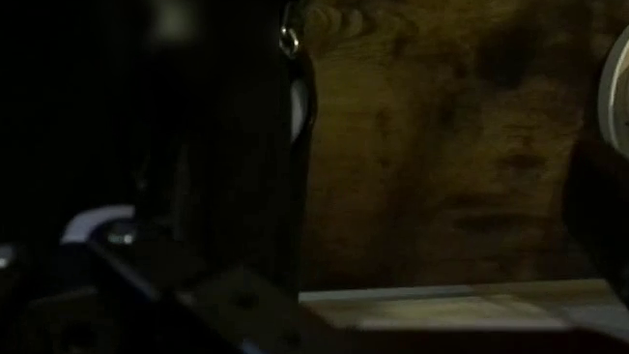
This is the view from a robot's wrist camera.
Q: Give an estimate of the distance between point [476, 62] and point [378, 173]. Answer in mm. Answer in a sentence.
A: A string stretched from point [476, 62] to point [378, 173] would measure 110 millimeters.
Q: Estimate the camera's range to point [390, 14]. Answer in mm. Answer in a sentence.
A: Looking through the camera, point [390, 14] is about 493 millimeters away.
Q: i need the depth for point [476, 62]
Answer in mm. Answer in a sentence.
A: Point [476, 62] appears at a camera distance of 531 millimeters.
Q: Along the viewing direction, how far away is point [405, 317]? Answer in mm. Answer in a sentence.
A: The camera's distance to point [405, 317] comes out to 550 millimeters.
